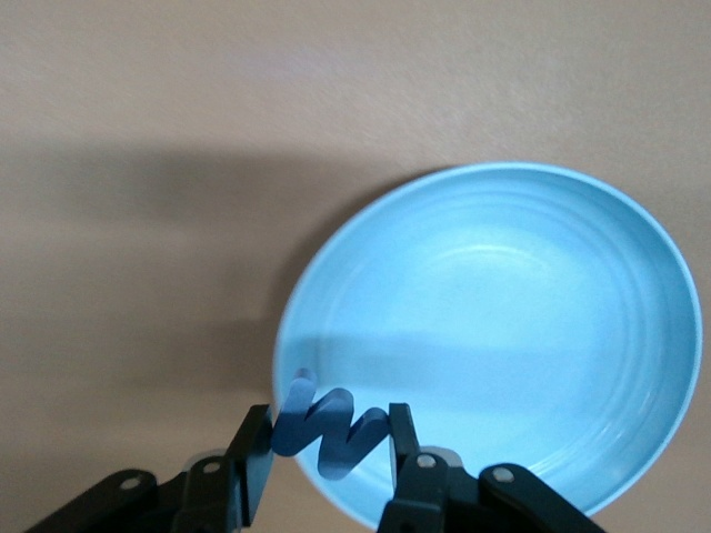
Operator: How much distance separates the camera from point (60, 489)? Use centimetres.
Robot: About 23.1 centimeters.
Operator: How far from the camera would you say point (57, 334) is? Use centimetres.
Robot: About 20.8 centimeters.
Operator: Let me know the depth of point (647, 293). Use centimetres.
Robot: About 20.2 centimeters.
Operator: Give the 3D distance separating point (430, 78) and point (60, 489). Use centimetres.
Robot: About 28.2 centimeters.
Operator: distance from camera to point (400, 223)? Use centimetres.
Robot: About 19.3 centimeters.
